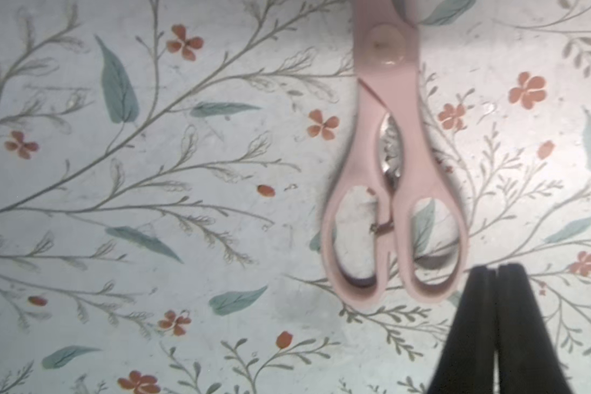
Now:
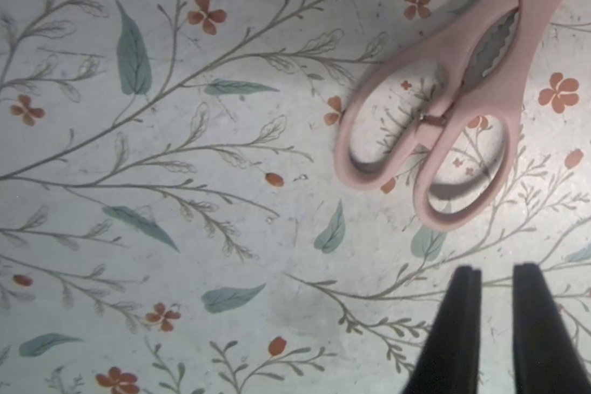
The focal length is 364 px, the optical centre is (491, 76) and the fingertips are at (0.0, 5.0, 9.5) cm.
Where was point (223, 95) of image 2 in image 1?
[209, 117]
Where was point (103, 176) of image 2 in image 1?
[102, 200]
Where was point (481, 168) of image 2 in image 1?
[459, 165]
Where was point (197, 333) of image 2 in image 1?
[209, 335]
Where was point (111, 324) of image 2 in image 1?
[126, 333]
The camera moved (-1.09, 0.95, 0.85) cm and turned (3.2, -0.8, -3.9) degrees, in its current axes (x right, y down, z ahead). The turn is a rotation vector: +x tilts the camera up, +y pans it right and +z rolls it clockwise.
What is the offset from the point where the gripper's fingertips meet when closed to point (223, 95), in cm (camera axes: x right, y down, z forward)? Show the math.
Match in image 1: (209, 117)
Lens distortion: small, but non-square pixels can throw off triangulation
Estimated depth ~ 15.0 cm
Right of the camera = (x - centre x) * depth / focal length = (223 - 491) * 15.0 / 364 = -11.0 cm
Down from the camera = (y - centre y) * depth / focal length = (95 - 76) * 15.0 / 364 = 0.8 cm
Offset = (right, down, depth) - fingertips = (-11.0, 0.8, 15.0) - (0.0, 5.0, 9.5) = (-11.0, -4.2, 5.5) cm
Between the fingers? no
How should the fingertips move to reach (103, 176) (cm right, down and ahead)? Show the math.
Match in image 1: (102, 200)
Lens distortion: small, but non-square pixels can throw off triangulation
Estimated depth ~ 15.6 cm
Right of the camera ~ -16.7 cm
Down from the camera ~ 4.0 cm
Offset = (right, down, depth) - fingertips = (-16.7, 4.0, 15.6) - (0.0, 5.0, 9.5) = (-16.7, -1.0, 6.1) cm
Between the fingers? no
